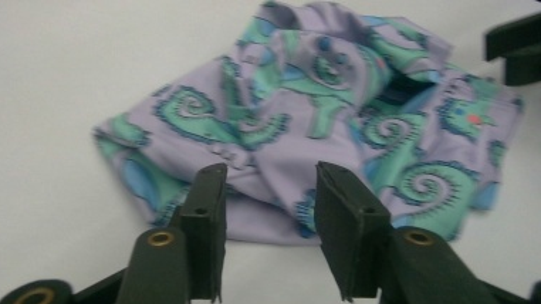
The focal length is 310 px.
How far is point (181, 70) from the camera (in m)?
0.242
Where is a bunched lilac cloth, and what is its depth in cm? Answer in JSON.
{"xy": [308, 121], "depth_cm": 18.4}
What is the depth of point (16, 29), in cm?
26.9
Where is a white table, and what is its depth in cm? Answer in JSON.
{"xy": [24, 91], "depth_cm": 22.1}
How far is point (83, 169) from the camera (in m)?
0.182
